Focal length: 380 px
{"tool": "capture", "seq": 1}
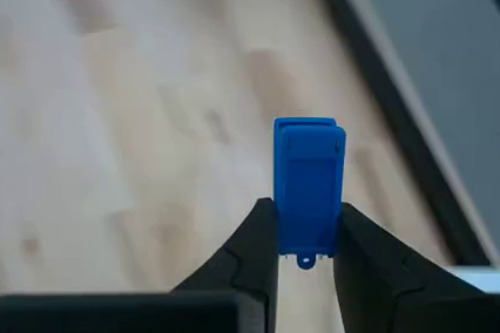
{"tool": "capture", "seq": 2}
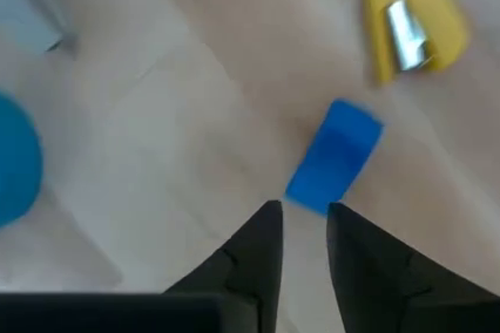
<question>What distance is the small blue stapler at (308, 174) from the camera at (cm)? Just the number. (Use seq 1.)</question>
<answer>9.4</answer>
